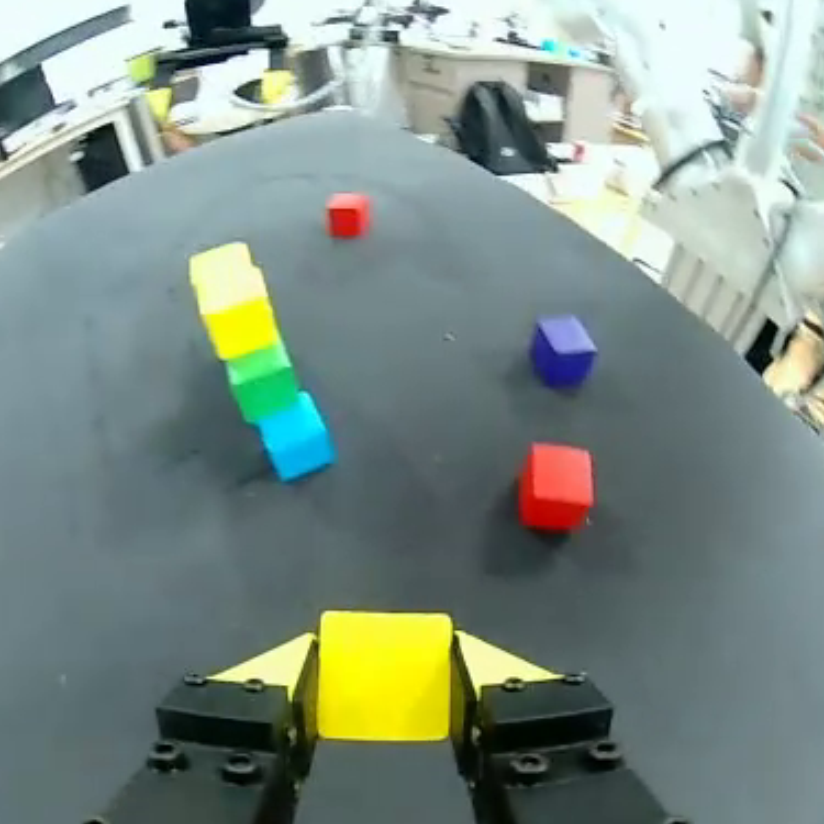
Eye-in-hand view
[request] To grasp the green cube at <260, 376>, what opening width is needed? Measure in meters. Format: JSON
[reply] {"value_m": 0.031}
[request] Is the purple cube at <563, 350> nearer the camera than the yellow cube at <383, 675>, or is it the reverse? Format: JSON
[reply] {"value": "yellow cube"}
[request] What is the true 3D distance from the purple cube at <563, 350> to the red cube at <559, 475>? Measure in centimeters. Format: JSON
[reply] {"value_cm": 8.8}
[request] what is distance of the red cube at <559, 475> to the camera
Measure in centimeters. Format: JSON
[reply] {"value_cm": 21.1}
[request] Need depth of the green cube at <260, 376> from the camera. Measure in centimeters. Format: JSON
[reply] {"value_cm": 21.3}
